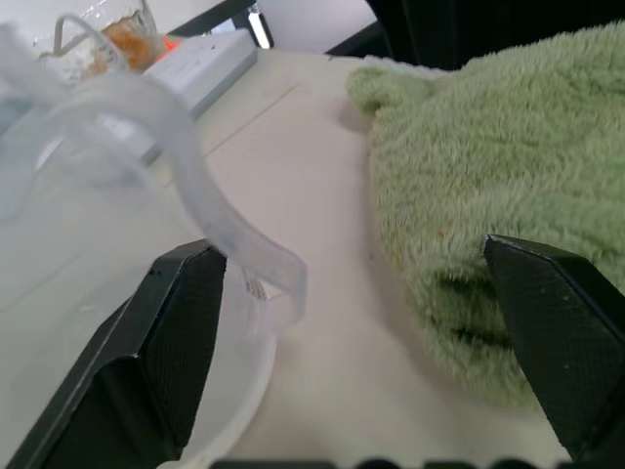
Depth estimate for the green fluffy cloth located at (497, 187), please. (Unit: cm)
11.0 cm
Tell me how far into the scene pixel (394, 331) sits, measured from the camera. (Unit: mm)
133 mm
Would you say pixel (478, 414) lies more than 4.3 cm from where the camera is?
yes
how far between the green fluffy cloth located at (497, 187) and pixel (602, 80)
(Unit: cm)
5.2 cm
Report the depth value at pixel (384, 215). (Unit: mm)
137 mm
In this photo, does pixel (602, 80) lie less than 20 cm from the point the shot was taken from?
yes
